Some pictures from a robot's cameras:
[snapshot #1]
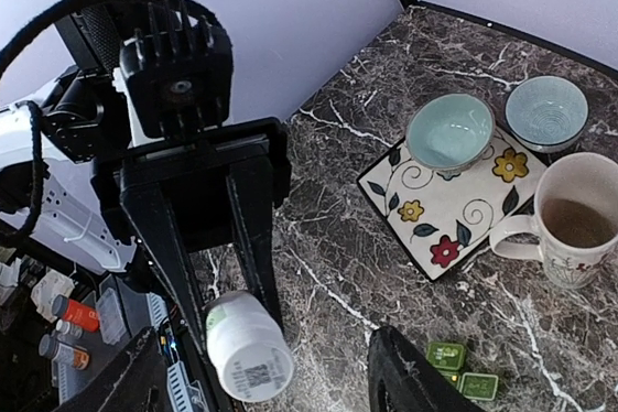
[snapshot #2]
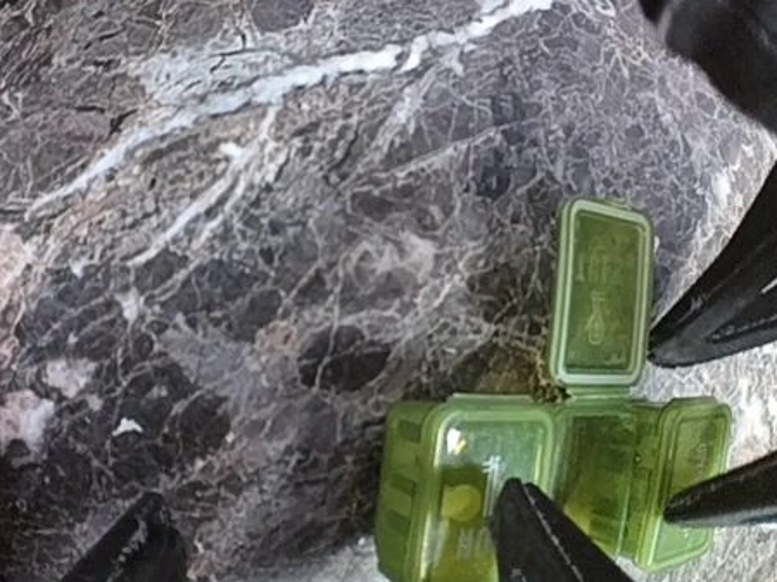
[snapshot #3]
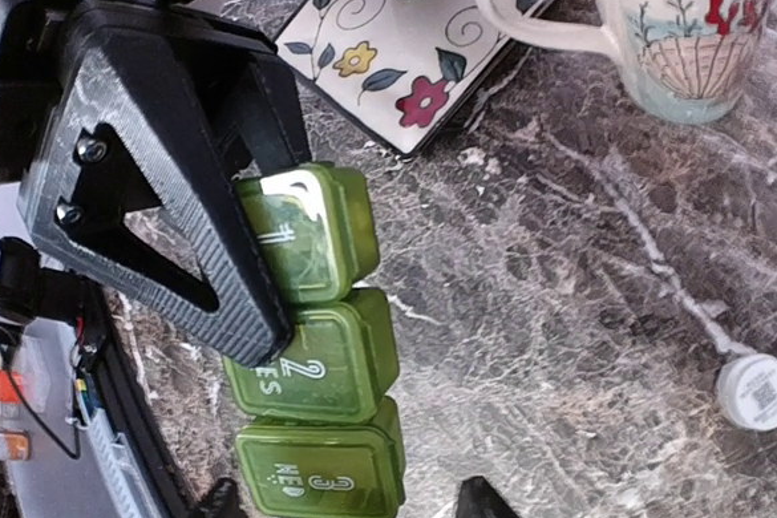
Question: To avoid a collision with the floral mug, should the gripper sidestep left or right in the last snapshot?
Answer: left

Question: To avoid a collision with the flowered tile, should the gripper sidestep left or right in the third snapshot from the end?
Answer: left

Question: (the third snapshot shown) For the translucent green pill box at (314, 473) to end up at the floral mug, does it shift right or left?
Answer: right

